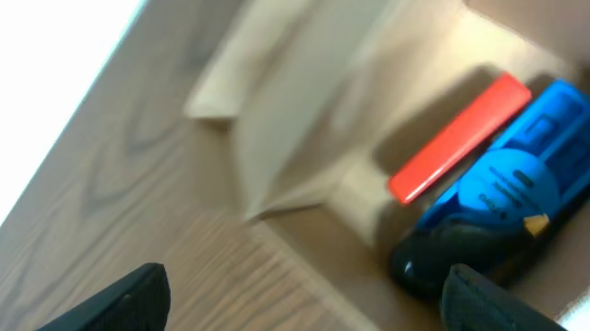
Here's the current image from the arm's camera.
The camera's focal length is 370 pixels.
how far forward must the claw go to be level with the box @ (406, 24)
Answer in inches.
5.7 in.
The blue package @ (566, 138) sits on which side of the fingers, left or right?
Right.
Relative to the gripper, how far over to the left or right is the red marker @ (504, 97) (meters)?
Right by 0.119 m.
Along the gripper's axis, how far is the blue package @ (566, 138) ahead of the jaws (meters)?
0.122 m.
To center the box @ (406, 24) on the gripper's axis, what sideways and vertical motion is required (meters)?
Right by 0.058 m and up by 0.047 m.
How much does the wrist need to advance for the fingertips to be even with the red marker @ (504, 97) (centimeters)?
13.5 cm.
